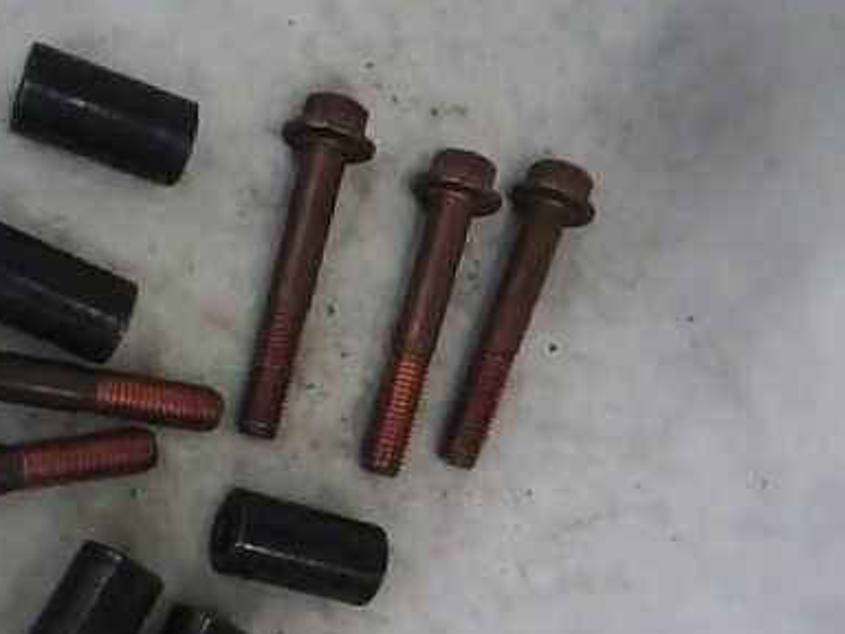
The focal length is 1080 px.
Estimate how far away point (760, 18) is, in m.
0.289
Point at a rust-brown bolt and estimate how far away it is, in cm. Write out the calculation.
Position in the image: (324, 135)
Endpoints: (290, 386), (336, 95)
Size in the image = √((336 − 290)² + (386 − 95)²) = 295 px
True size ≈ 6.1 cm
Distance from the camera = focal length × true size / size in the image = 1080 × 6.1 / 295 = 22.3 cm
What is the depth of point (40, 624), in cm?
20.3
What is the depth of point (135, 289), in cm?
21.0
